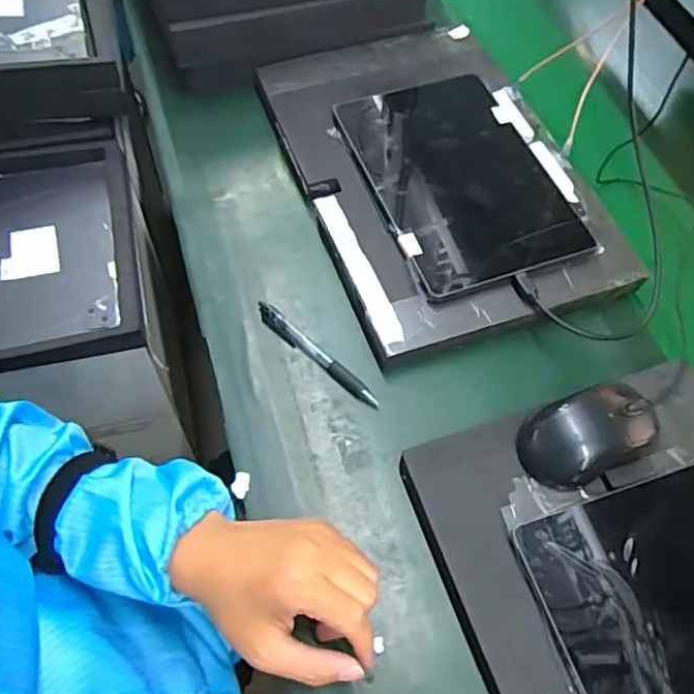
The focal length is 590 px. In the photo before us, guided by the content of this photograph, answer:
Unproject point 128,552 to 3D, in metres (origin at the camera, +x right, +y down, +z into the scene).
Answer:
(-0.145, 0.137, 0.388)

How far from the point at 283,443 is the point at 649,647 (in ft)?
0.954

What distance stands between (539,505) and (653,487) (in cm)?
8.5

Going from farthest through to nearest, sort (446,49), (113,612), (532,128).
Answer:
1. (446,49)
2. (532,128)
3. (113,612)

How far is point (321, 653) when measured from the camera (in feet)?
1.170

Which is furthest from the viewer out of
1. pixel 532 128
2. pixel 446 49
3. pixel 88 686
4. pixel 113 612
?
pixel 446 49

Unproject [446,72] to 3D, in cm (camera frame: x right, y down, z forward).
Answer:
(10.7, -29.5, 64.7)

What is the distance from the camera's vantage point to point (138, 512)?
40.6 centimetres

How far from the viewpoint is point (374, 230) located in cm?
55.4

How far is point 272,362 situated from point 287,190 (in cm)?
19.9

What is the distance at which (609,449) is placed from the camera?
1.390 ft

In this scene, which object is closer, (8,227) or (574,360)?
(574,360)

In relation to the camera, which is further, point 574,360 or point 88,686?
point 574,360

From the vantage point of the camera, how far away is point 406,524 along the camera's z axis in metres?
0.445

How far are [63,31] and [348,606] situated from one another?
27.98 inches

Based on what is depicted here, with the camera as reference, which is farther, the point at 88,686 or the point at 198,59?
the point at 198,59

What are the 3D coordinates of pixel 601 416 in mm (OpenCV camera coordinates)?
(189, 52, 433)

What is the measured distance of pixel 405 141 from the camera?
1.914 ft

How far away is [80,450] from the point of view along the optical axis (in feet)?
1.458

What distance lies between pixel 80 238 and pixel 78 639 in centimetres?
45.4

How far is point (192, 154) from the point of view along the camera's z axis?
62.2 cm

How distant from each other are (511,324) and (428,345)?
0.268 feet

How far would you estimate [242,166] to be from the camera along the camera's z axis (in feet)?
2.035
